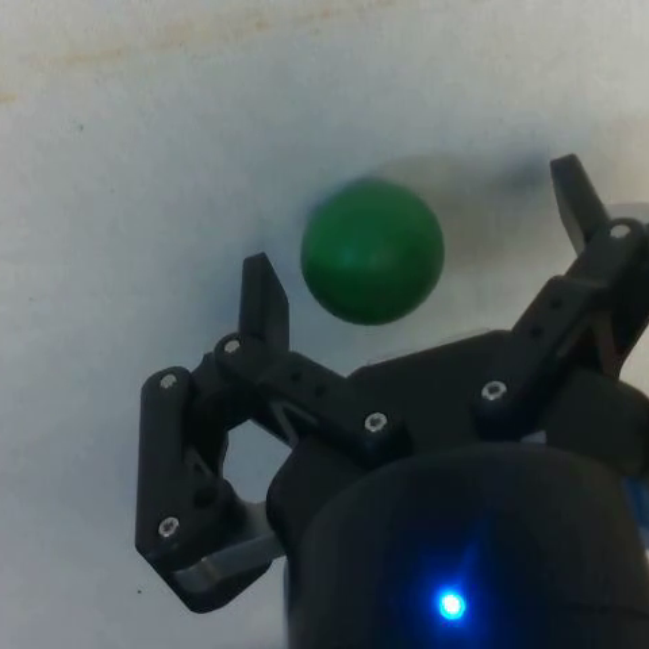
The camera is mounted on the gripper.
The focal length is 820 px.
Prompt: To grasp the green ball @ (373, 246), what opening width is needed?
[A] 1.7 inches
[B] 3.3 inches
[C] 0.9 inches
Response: A

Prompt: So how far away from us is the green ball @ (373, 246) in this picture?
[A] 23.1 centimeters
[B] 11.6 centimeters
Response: A

